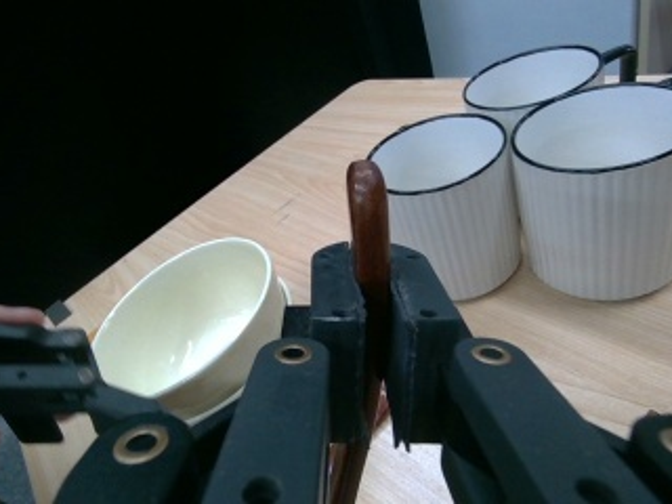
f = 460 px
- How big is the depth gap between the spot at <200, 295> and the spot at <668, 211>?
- 8.9 cm.
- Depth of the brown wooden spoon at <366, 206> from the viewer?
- 8.4 cm.
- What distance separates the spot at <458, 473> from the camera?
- 6.9 cm.
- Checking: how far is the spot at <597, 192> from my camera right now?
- 21.7 cm.
